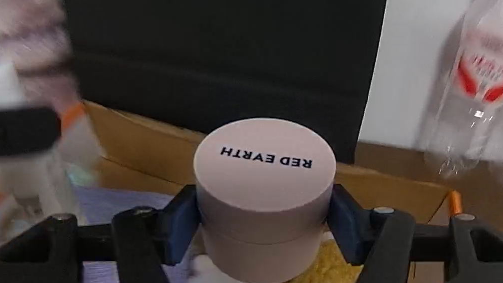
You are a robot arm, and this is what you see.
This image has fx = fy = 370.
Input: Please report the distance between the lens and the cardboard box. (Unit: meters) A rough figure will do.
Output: 0.26 m
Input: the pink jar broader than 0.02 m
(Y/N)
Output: Y
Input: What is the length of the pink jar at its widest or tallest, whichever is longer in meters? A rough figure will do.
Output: 0.06 m
